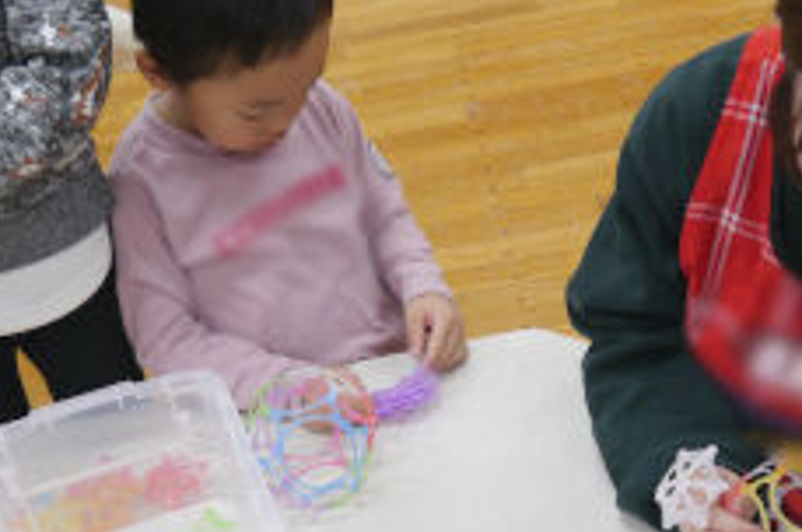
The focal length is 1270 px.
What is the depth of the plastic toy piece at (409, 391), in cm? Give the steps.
Edges: (374, 413), (438, 377)
Actual size ≈ 6.6 cm
Size in pixels = sqrt((438 - 374)^2 + (413 - 377)^2) = 73 px
Distance from the camera = focal length * actual size / size in pixels = 1270 * 6.6 / 73 = 114.8 cm
